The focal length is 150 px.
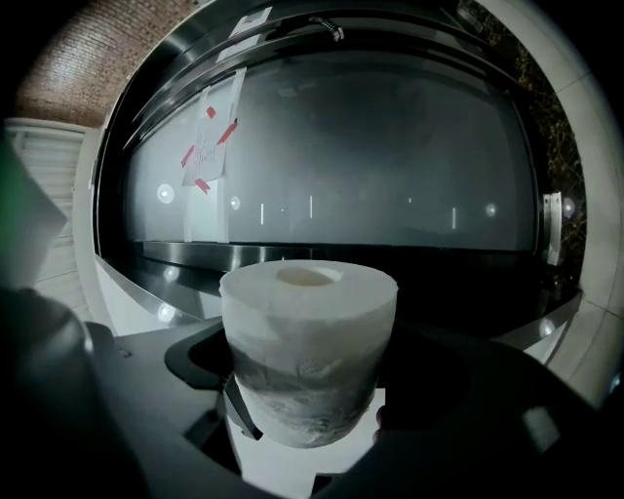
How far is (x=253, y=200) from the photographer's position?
0.40m

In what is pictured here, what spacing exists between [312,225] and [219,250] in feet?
1.02

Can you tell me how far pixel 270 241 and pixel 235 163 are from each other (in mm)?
275

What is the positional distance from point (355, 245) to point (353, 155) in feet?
0.75

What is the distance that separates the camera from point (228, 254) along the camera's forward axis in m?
0.42

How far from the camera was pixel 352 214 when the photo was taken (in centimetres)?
35.2

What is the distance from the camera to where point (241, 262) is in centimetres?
41.6

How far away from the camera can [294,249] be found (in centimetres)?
38.2

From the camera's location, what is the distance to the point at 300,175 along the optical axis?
0.36 m

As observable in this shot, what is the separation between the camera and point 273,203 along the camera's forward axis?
0.39 m

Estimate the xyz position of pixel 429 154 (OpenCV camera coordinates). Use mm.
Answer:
(306, -243, 286)

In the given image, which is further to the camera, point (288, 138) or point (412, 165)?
point (288, 138)

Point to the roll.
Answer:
[310, 342]

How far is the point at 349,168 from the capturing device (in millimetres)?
335

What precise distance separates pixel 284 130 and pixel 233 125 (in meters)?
0.20

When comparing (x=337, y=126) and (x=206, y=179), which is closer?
(x=337, y=126)

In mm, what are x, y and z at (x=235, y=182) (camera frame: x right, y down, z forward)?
(-235, -199, 402)

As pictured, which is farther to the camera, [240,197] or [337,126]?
[240,197]
